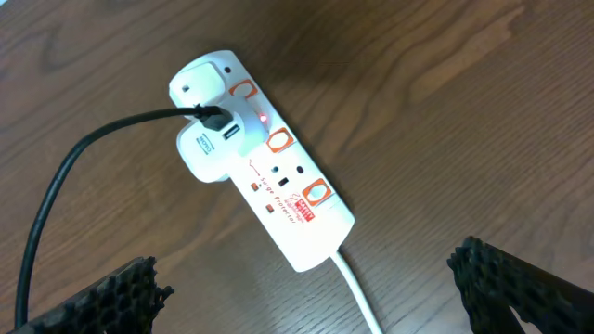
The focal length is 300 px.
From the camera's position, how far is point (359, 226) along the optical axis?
269 millimetres

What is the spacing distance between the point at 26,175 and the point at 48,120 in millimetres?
63

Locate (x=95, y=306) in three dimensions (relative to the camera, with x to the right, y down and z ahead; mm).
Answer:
(-45, 32, 67)

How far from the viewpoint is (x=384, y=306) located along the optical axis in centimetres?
26.3

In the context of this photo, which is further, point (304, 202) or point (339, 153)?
point (339, 153)

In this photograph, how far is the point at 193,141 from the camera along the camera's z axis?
0.231 meters

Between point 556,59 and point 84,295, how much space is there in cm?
35.7

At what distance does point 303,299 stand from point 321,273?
0.029 metres

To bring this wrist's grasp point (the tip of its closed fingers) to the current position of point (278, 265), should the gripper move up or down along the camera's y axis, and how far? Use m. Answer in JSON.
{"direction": "down", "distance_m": 0.057}

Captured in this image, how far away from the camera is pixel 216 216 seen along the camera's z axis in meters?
0.286

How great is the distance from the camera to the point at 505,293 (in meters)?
0.070

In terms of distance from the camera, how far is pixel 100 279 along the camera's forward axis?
304mm

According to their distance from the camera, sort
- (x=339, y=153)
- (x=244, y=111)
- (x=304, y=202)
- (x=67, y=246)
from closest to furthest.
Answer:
1. (x=244, y=111)
2. (x=304, y=202)
3. (x=339, y=153)
4. (x=67, y=246)

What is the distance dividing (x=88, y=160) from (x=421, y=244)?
1.093ft

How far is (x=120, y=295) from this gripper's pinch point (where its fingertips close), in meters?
0.048

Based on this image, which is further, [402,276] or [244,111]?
[402,276]

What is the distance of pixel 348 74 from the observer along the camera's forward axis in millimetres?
280

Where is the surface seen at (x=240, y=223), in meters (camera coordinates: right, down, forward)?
(-0.050, 0.054, 0.282)

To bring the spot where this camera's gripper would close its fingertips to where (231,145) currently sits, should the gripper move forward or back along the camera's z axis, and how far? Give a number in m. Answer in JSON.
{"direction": "forward", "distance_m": 0.133}

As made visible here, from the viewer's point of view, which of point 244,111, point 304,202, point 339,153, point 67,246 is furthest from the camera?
point 67,246

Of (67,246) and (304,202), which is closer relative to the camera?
(304,202)

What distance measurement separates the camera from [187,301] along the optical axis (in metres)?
0.285

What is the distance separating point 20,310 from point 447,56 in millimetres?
342

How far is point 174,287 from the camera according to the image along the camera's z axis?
11.30 inches

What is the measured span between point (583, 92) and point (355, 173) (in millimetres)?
204

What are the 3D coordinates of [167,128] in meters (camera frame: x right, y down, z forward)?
(-0.125, -0.037, 0.297)

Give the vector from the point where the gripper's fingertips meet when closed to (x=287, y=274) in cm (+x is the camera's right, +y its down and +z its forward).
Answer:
(-0.6, 6.4, 18.0)
